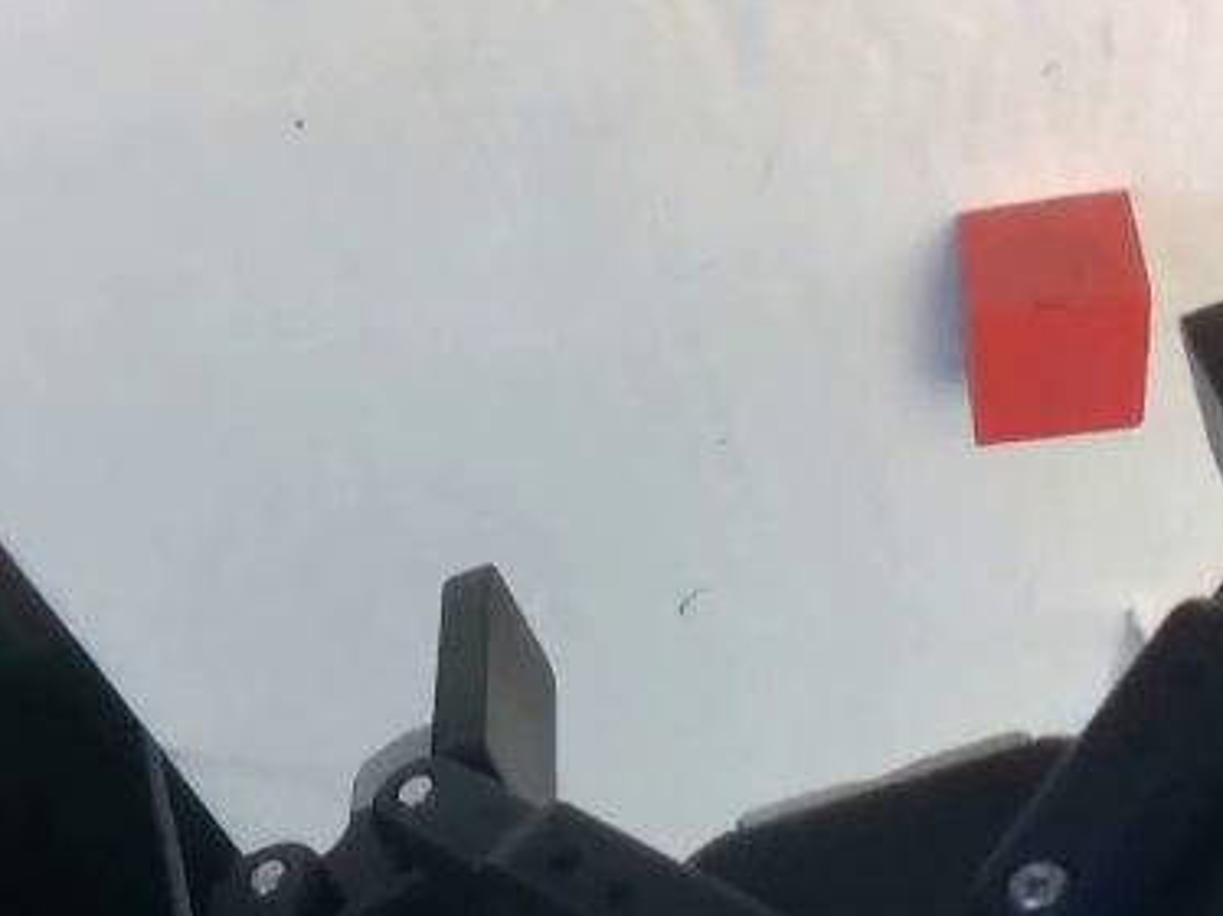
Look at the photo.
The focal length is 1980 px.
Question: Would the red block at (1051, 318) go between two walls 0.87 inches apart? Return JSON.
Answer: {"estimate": false}

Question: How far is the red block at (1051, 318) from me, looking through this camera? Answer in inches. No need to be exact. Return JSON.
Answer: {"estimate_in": 22}

